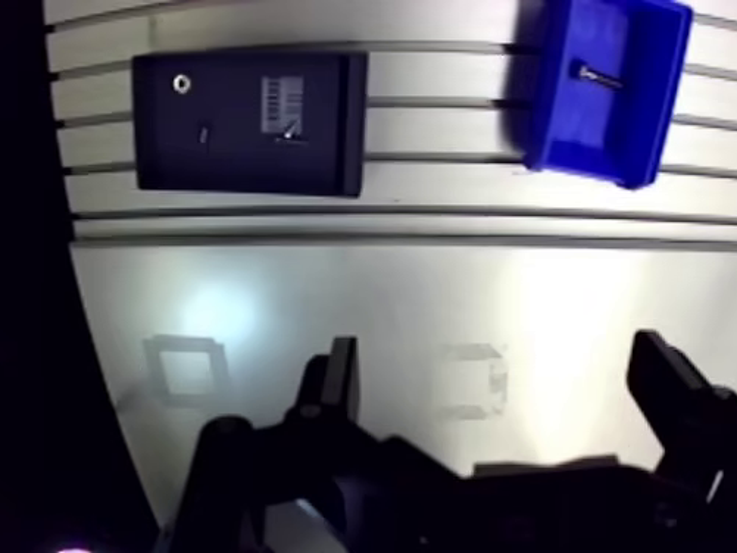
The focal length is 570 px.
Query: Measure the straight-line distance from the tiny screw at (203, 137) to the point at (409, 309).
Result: 0.256 metres
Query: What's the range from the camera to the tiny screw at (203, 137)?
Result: 0.492 metres
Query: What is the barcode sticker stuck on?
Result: Inside the dark tray
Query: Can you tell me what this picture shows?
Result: A black gripper is over a pale metal surface, with a dark tray and a blue bin holding small metal parts on the slotted area beyond.
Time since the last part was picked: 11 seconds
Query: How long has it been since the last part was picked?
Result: 11 seconds
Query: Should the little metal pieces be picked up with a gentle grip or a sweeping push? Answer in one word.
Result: Grip
